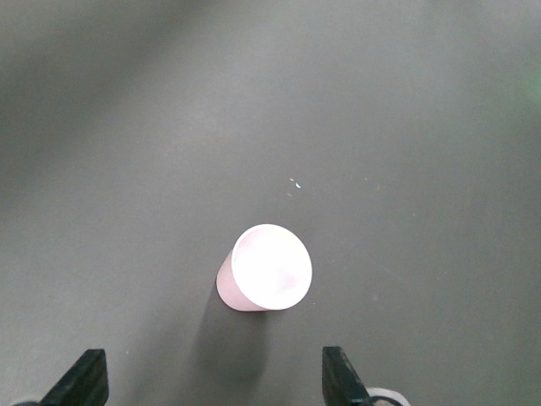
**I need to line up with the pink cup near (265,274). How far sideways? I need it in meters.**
Laterally, the pink cup near (265,274) lies away from the gripper tips by 0.034 m to the right.

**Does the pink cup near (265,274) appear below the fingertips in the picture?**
No.

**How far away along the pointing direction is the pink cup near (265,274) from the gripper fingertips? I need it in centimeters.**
To be level with the pink cup near (265,274), the gripper must still advance 18.1 cm.

